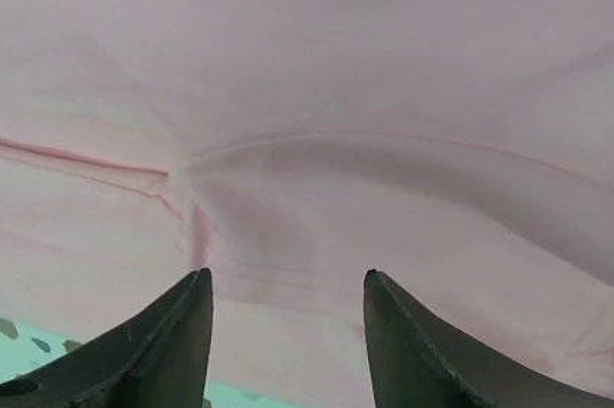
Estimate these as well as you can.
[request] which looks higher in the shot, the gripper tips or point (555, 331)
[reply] the gripper tips
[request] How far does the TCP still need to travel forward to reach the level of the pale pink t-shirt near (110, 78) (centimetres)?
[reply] 9.2 cm
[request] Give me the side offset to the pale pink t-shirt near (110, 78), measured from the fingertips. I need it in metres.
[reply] left: 0.066 m
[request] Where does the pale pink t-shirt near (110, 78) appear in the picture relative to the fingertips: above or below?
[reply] above
